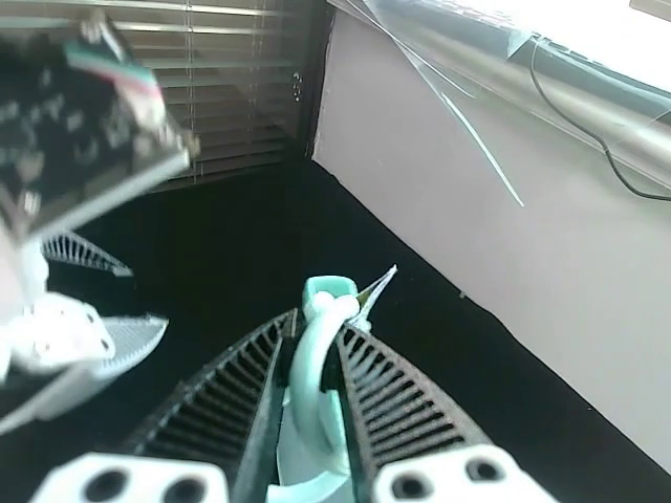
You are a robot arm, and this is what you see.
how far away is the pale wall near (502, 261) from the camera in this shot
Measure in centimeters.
approximately 52.3 cm
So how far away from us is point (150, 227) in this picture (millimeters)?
approximately 594 mm
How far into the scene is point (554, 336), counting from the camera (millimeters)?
approximately 499 mm
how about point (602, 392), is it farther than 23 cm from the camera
yes
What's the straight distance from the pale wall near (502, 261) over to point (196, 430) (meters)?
approximately 0.477 m
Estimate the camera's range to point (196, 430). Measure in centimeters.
approximately 9.1 cm
